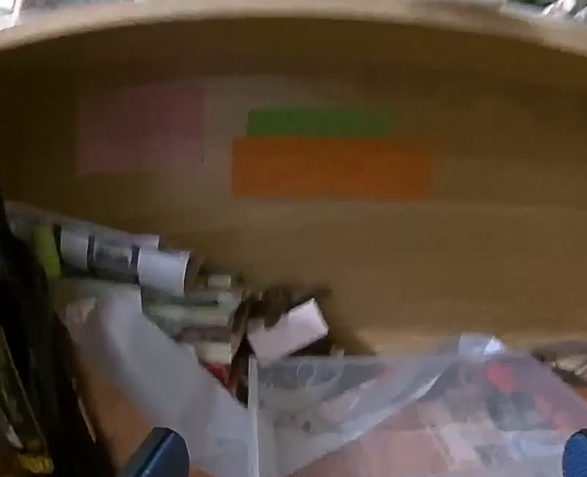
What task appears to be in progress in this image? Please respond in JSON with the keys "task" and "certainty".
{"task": "possibly reaching towards or handling items in a cluttered storage area", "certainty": "low"}
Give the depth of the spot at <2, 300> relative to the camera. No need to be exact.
Around 0.25 m.
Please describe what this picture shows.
The picture shows a slightly blurred view of a cluttered wooden shelf or compartment with a clear plastic container, assorted papers or packets, a dark object on the left, and pink, green and orange patches on the back panel.
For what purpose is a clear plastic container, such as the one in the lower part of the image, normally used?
It is normally used for storing and organising items.
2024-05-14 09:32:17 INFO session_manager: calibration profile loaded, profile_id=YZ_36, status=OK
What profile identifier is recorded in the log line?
The recorded profile identifier is YZ_36.
